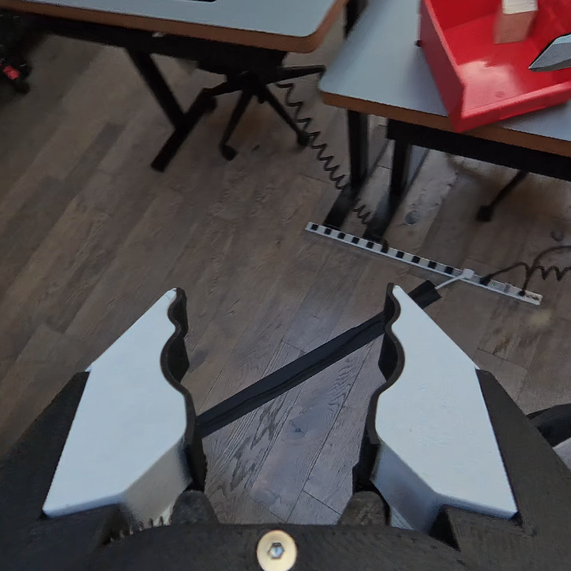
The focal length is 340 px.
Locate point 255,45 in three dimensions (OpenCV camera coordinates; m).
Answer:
(-0.064, -0.496, 0.764)

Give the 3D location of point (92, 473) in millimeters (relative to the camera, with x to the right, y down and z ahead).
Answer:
(-37, 36, 62)

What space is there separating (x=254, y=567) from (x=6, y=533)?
0.139 ft

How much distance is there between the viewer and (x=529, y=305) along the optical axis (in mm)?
1204

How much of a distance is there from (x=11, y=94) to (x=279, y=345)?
2.704m

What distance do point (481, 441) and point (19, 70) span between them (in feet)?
10.998

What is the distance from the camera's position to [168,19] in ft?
2.691

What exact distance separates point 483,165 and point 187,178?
4.565 feet

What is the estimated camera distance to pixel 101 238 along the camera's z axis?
1.798m

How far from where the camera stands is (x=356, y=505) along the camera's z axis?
5.5 centimetres

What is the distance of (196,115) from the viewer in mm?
1945

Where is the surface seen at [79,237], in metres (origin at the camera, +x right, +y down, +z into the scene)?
(-1.102, -0.241, 1.839)

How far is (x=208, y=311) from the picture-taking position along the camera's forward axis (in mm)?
1490

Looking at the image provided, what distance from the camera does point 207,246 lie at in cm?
162.7

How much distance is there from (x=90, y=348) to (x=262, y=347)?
83.0 cm

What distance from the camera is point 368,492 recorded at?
2.27 inches

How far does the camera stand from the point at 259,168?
5.721 ft

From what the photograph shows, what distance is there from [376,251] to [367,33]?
2.440 ft
